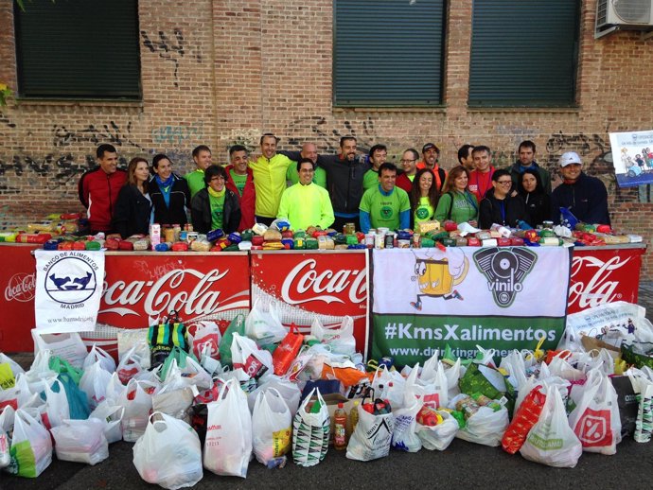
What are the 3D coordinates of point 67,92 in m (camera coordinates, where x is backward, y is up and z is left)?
(-9.00, 2.62, 4.44)

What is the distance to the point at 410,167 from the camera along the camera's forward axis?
723 cm

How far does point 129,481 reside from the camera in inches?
144

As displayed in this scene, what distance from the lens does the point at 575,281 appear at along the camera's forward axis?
5.54 m

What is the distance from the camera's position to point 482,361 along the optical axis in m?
4.86

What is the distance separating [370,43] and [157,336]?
6.63 meters

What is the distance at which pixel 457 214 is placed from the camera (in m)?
6.25

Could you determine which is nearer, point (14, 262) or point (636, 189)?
point (14, 262)

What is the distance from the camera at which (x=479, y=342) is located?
17.6 ft

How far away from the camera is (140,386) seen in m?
4.21

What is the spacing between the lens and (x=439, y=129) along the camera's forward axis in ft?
30.5

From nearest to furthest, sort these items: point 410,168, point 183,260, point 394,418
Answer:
point 394,418, point 183,260, point 410,168

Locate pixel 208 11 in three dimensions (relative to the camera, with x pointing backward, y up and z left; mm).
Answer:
(-8680, 3863, 1951)

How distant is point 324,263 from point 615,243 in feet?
10.2

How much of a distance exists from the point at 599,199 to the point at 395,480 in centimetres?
470

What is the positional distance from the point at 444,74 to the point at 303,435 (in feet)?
24.5

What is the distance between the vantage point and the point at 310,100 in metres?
9.02

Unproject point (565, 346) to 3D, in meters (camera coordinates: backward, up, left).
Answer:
(-5.33, -1.04, -2.43)

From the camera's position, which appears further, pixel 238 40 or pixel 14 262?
pixel 238 40

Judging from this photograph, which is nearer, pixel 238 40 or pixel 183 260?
pixel 183 260

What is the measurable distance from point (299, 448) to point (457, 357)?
219 centimetres

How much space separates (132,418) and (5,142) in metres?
6.74

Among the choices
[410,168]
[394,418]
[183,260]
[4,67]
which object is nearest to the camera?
[394,418]
